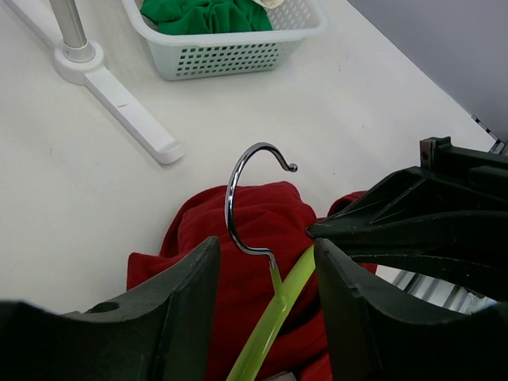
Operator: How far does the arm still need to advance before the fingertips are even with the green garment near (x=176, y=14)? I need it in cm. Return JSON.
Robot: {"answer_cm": 36.2}
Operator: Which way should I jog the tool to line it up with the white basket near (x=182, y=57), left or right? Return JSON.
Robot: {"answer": "left"}
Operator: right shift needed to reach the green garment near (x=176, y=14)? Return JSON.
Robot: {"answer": false}
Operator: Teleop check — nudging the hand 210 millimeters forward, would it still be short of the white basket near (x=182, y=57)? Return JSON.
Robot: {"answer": true}
